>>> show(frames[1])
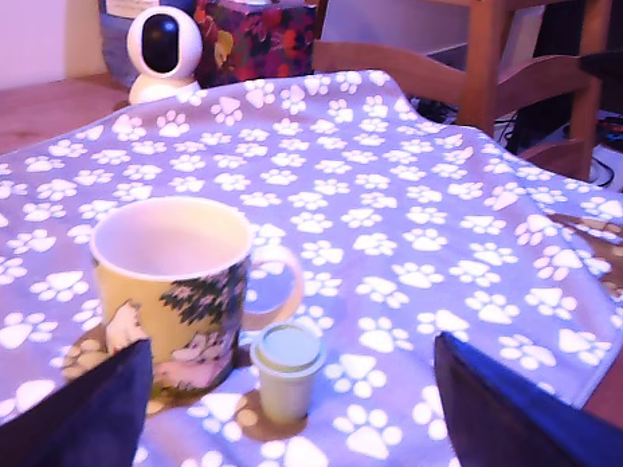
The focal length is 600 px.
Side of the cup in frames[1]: left.
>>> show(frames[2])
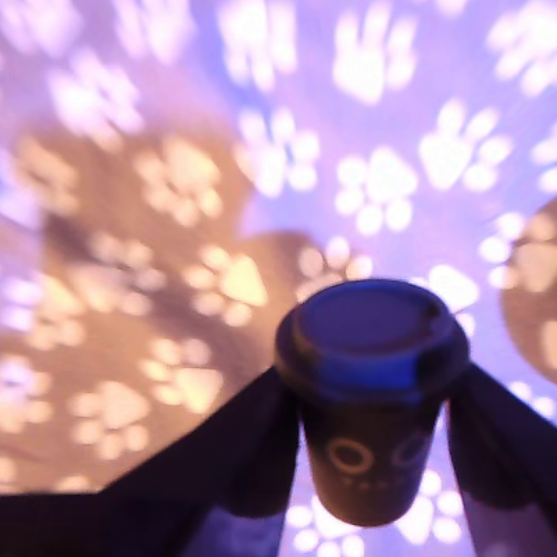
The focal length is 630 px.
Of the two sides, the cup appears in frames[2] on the right.
